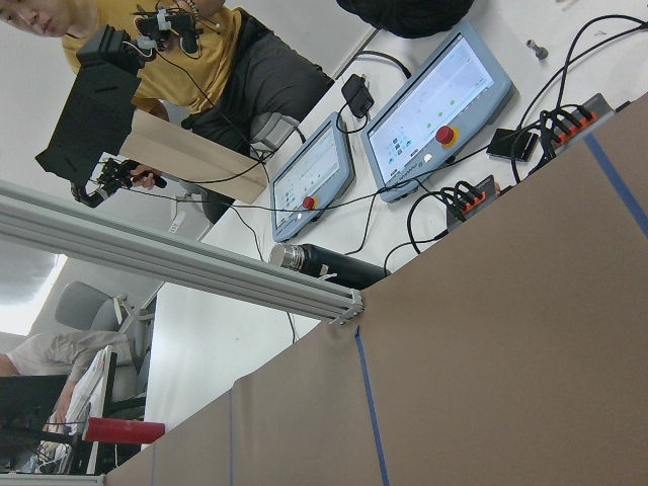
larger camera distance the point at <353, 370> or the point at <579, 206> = The point at <353, 370>.
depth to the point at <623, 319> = 431 millimeters.
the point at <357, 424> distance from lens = 658 millimeters.
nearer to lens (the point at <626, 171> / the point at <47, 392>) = The point at <626, 171>.
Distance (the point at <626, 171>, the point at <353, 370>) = 433 millimeters.
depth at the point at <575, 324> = 464 millimeters.
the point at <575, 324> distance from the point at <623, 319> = 43 millimeters.
